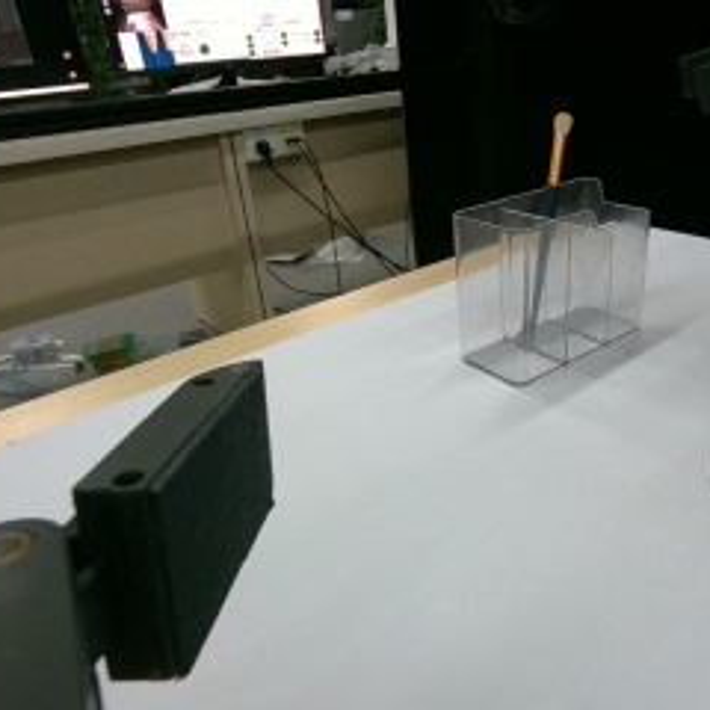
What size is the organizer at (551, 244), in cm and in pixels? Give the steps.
Actual span ~ 12.3 cm
Edge pixels: (548, 187), (561, 364)
Span in the image = sqrt((561 - 548)**2 + (364 - 187)**2) = 177 px
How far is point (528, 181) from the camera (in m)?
1.422
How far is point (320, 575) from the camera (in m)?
0.269
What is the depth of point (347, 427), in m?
0.370
